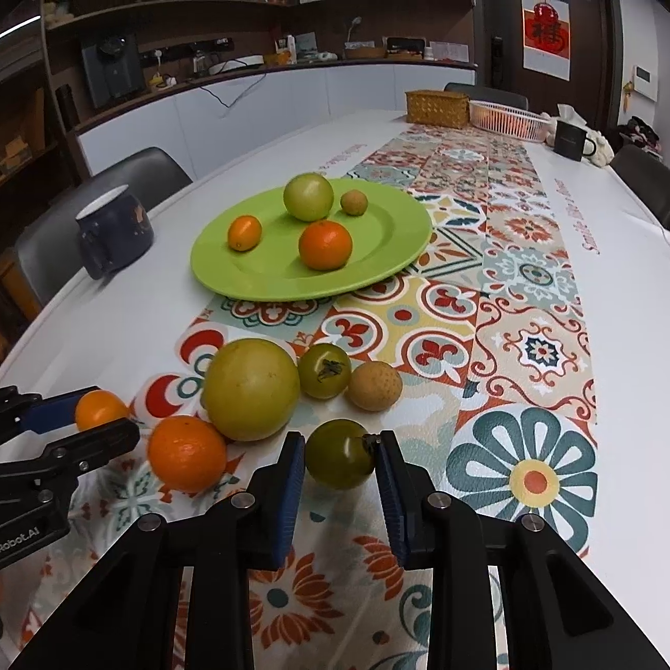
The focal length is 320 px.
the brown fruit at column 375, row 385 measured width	27 mm
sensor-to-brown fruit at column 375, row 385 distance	153 mm
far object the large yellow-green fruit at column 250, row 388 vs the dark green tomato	the large yellow-green fruit
